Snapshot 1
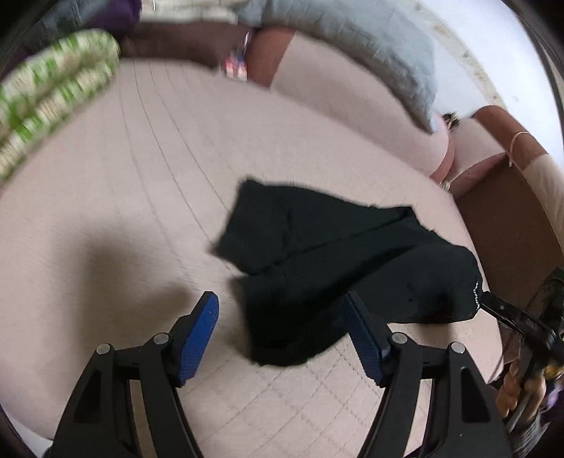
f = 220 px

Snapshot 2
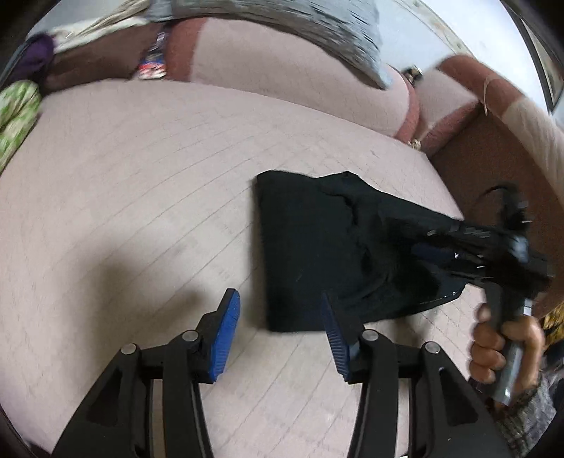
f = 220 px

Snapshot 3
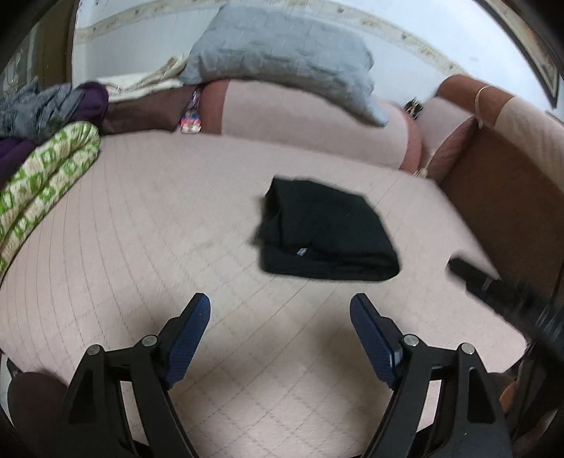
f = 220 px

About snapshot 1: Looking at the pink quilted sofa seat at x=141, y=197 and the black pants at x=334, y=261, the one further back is the black pants.
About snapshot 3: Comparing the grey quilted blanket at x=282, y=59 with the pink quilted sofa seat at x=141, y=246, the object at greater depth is the grey quilted blanket.
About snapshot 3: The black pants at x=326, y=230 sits 0.28 m from the camera.
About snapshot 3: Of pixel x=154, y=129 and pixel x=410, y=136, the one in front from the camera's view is pixel x=154, y=129.
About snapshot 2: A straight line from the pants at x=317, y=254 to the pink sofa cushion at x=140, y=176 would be 0.22 m long.
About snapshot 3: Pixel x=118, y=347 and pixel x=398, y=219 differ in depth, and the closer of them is pixel x=118, y=347.
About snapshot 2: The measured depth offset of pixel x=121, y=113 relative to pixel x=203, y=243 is 0.05 m.
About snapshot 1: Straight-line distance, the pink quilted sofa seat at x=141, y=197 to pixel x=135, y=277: 0.08 m.
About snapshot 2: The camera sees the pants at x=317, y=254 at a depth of 0.21 m.
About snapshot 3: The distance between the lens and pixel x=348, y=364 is 0.21 m.
